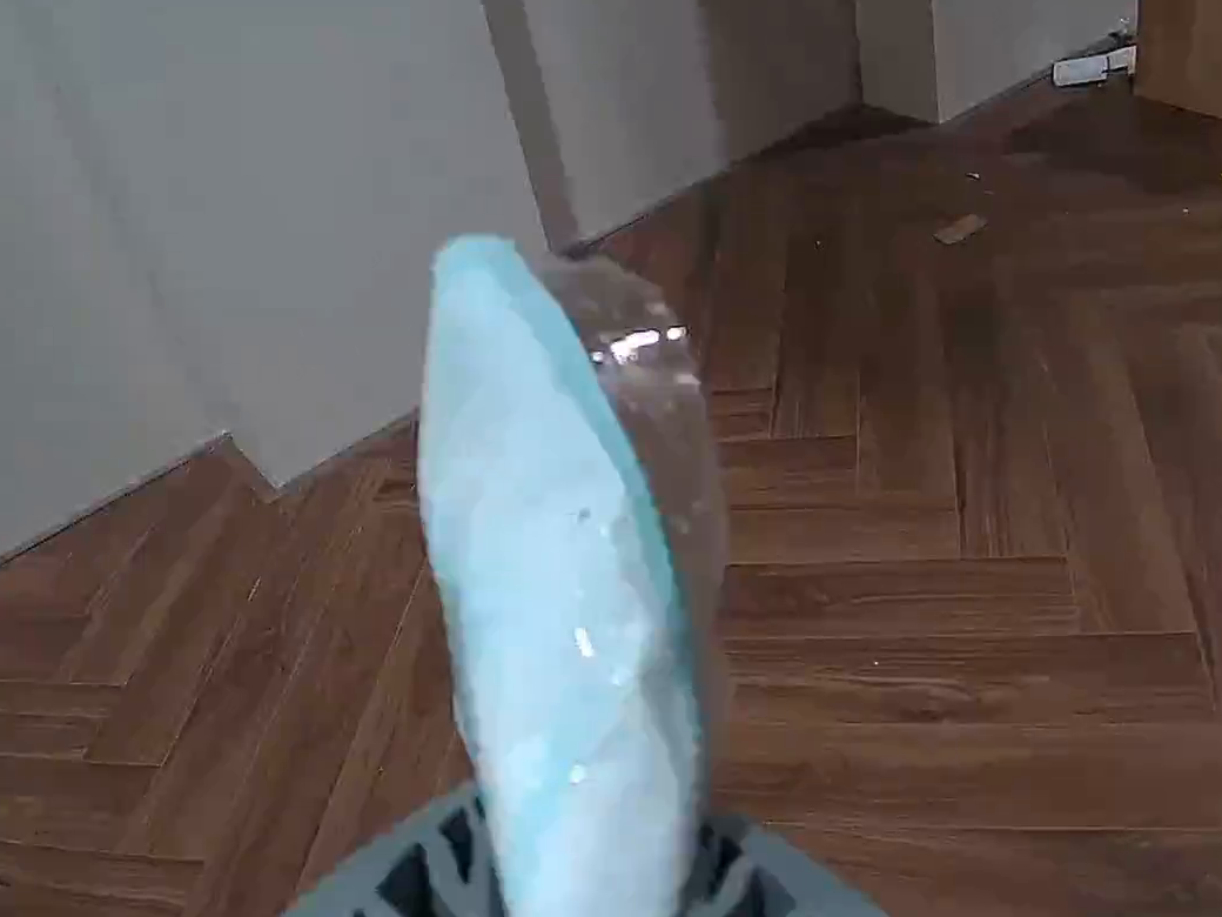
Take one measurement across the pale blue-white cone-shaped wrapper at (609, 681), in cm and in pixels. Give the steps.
Actual size ≈ 2.3 cm
Endpoints: (455, 705), (714, 665)
Size in pixels = √((714 - 455)² + (705 - 665)²) = 262 px
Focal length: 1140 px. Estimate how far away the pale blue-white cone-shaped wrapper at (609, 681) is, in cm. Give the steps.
Distance = focal length × actual size / size in pixels = 1140 × 2.3 / 262 = 10.0 cm
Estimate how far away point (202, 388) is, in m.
1.625
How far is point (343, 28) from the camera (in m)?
1.328
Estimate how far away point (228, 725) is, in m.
1.220
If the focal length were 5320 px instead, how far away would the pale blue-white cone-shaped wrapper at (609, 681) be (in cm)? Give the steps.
Distance = focal length × actual size / size in pixels = 5320 × 2.3 / 262 = 46.7 cm
